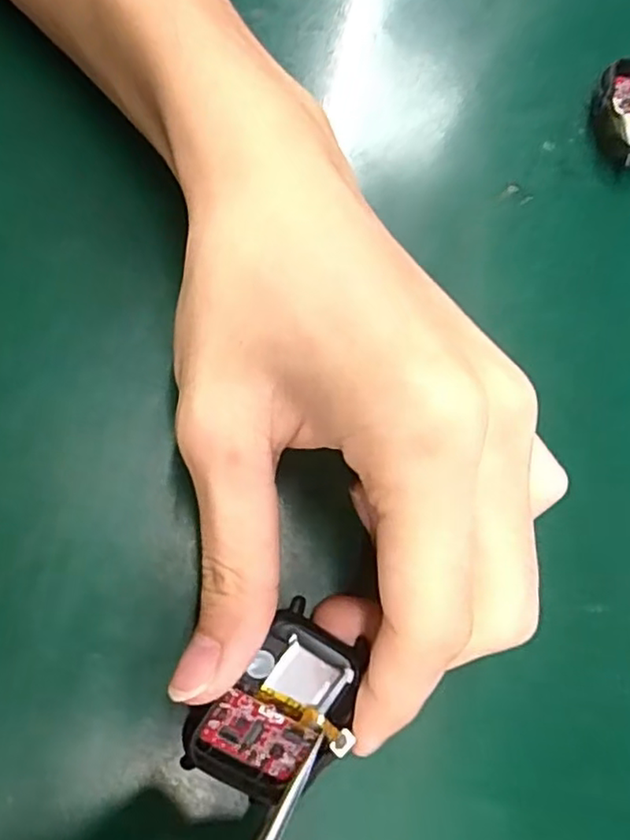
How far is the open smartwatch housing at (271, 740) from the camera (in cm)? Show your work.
Edges: (339, 640), (214, 780)
True size ≈ 4.7 cm
Apparent size = √((339 − 214)² + (780 − 640)²) = 188 px
Focal length ≈ 620 px
Distance from the camera = focal length × true size / apparent size = 620 × 4.7 / 188 = 15.5 cm
